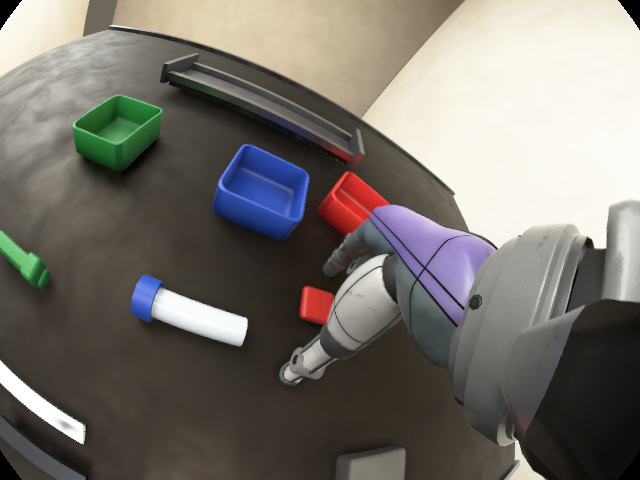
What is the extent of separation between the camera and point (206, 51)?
0.382 m

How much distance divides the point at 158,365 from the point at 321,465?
133 mm

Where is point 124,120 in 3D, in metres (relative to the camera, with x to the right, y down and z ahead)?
(-0.220, -0.135, 0.168)

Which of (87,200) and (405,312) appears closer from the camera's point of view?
(405,312)

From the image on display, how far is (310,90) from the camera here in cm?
48.2

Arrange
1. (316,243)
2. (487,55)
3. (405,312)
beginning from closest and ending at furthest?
(405,312), (316,243), (487,55)

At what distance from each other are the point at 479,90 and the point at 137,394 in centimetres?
144.0

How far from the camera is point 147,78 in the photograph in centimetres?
22.8

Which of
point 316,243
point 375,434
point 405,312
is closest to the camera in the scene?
point 405,312

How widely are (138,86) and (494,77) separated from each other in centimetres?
137.0

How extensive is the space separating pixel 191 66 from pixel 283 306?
15.07 inches

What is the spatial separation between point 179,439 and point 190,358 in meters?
0.056

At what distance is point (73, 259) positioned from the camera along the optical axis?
9.5 cm

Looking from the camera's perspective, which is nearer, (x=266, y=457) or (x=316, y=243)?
(x=266, y=457)

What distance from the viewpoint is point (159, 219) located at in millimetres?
153

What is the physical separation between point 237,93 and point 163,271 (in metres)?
0.276

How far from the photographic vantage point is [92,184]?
0.126m

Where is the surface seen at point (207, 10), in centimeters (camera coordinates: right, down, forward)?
(-145.7, -297.2, 165.1)

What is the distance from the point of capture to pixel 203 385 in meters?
0.112

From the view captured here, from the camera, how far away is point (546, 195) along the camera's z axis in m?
0.449

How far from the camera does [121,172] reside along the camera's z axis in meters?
0.148

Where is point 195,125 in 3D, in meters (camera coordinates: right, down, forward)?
(-0.152, -0.140, 0.230)

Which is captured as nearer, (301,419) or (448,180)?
(301,419)
